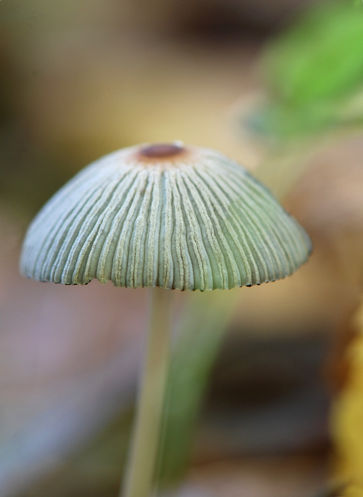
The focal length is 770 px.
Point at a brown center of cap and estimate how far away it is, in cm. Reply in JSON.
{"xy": [161, 150], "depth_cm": 5.9}
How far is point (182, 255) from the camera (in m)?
0.05
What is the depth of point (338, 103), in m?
0.06
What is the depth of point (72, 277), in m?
0.05
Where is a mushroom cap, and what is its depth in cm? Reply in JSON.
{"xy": [163, 224], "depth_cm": 5.4}
